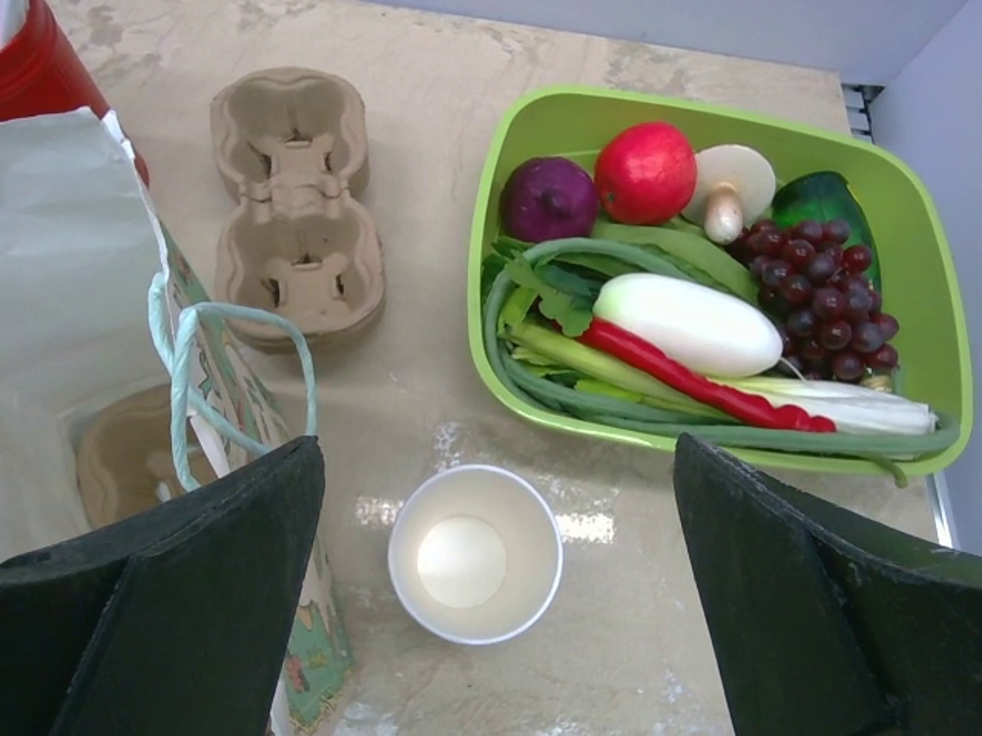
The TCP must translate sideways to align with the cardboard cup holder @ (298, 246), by 14.4 cm to the left.
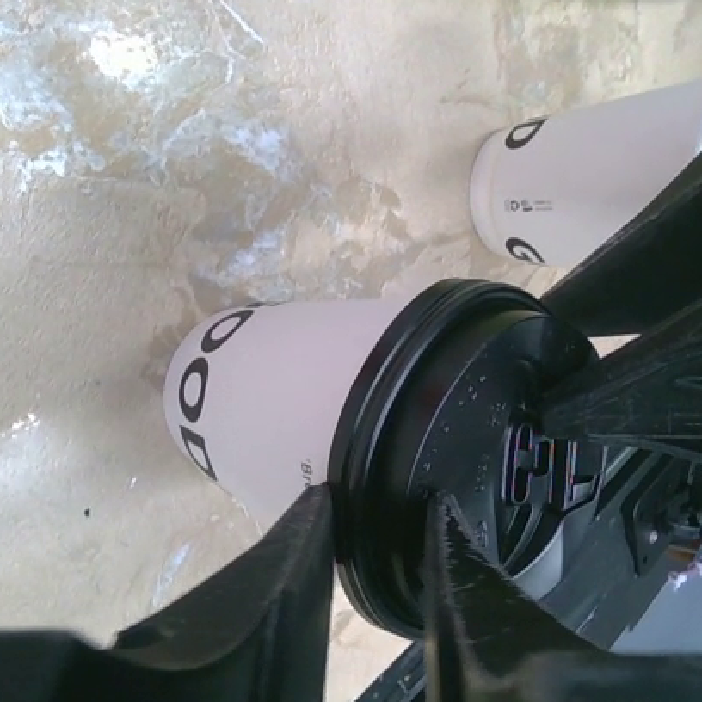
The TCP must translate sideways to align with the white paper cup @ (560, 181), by 6.8 cm to the right.
